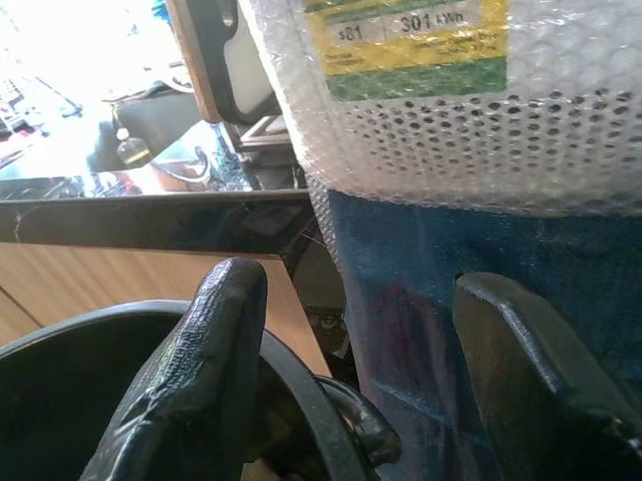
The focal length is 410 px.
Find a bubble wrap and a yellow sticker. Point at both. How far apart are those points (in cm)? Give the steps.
Bubble wrap: pixel (549, 142), depth ~ 17.2 cm
Yellow sticker: pixel (393, 49), depth ~ 16.9 cm
Difference across the image ~ 7.7 cm
Depth difference = 17.2 - 16.9 = 0.3 cm
Straight-line distance = sqrt(difference across the image**2 + depth difference**2) = sqrt(7.7**2 + 0.3**2) = 7.7 cm
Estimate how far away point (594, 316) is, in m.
0.226
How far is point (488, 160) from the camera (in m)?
0.190
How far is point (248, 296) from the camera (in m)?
0.080
